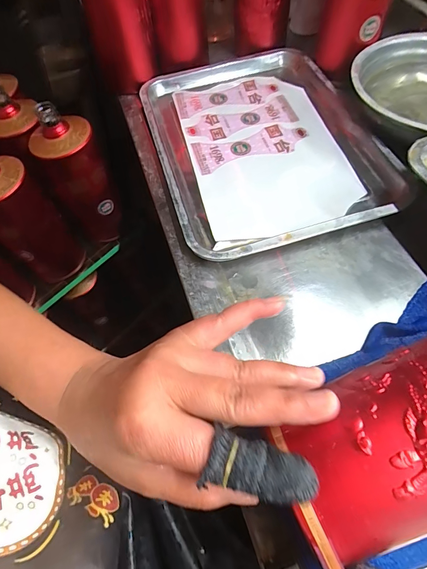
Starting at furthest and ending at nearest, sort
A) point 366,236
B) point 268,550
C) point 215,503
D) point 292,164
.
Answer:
point 292,164 → point 366,236 → point 268,550 → point 215,503

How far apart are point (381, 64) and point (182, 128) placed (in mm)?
282

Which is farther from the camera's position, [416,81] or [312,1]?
[312,1]

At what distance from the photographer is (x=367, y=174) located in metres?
0.398

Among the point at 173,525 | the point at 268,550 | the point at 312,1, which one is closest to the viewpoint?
the point at 268,550

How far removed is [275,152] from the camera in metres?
0.432

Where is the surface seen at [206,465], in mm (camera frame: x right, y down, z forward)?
(-3, 83, 154)

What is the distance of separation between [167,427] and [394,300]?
26.0cm

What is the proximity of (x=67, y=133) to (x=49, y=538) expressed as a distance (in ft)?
1.342

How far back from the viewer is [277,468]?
15.2 centimetres

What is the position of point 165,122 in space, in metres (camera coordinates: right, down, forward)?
(-0.068, -0.231, 0.475)

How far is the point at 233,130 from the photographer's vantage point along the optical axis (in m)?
0.454

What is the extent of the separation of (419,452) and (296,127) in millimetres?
414

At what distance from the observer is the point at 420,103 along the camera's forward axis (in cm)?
45.5

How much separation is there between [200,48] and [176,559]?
76.6cm

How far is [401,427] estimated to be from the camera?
15.6 cm

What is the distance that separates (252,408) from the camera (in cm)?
16.3

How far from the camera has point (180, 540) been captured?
26.2 centimetres

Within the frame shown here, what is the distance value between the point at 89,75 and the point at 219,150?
0.629m

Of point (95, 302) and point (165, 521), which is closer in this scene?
point (165, 521)

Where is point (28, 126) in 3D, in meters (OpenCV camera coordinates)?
(-0.246, -0.210, 0.443)

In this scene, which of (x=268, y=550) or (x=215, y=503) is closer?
(x=215, y=503)

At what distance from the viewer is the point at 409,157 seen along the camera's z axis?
12.78 inches
